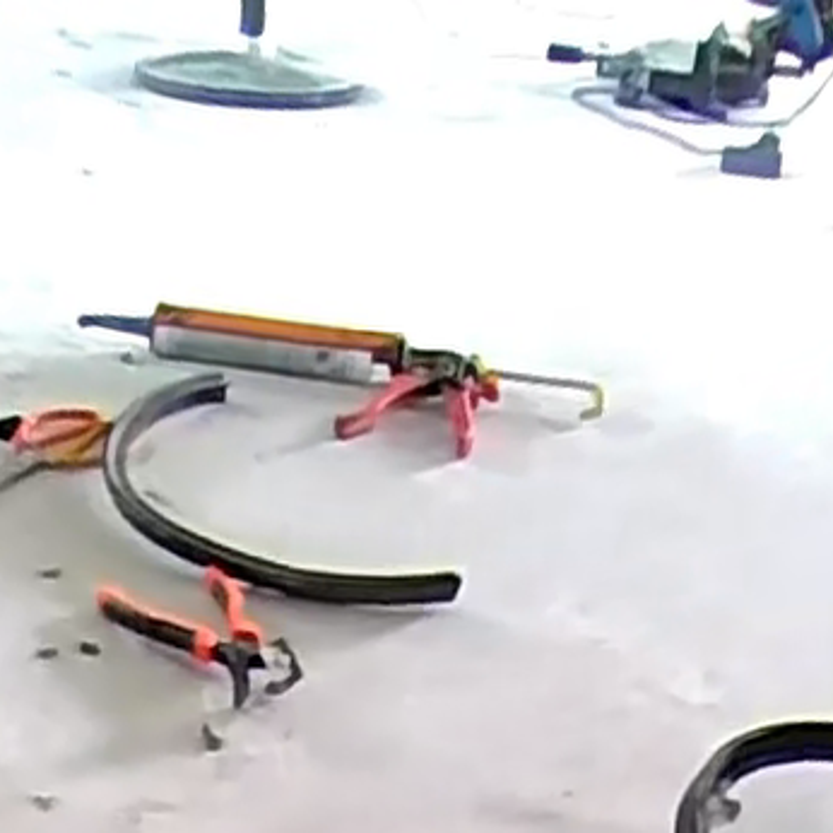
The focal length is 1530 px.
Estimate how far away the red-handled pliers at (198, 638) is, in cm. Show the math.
Opposite edges: (111, 586), (267, 694)
Real span parallel to the image plane ~ 12.8 cm
Span in pixels = sqrt((267 - 111)**2 + (694 - 586)**2) = 190 px
Distance from the camera = focal length * real span / span in pixels = 1530 * 12.8 / 190 = 103.1 cm
